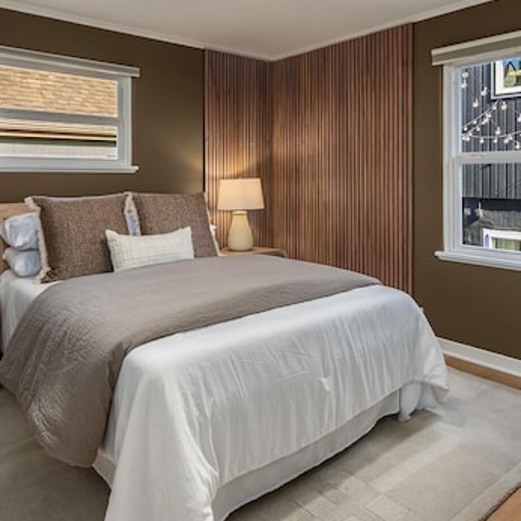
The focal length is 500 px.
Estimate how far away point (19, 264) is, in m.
3.029
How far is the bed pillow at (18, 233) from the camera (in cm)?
306.8
